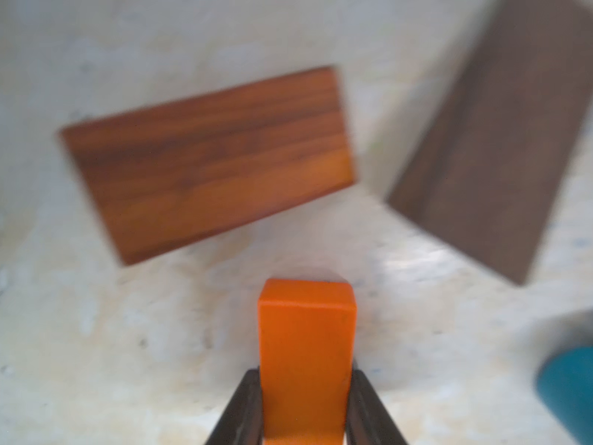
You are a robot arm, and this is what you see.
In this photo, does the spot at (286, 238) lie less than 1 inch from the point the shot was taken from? no
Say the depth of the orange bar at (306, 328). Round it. 3 inches
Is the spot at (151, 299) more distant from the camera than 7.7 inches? no
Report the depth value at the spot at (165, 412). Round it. 4 inches
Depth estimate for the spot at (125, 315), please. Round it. 3 inches
